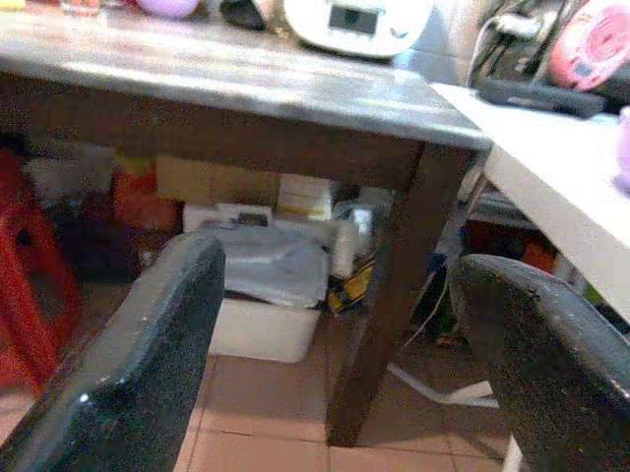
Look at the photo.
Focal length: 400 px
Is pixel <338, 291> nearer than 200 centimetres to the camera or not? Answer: Yes.
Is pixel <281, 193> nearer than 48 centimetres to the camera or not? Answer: No.
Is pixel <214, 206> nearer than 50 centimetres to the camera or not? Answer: No.
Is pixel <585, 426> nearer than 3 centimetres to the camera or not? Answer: No.
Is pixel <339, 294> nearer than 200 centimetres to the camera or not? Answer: Yes.
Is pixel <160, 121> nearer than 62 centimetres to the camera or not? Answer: Yes.
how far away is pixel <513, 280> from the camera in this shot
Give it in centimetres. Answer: About 8.0 centimetres.
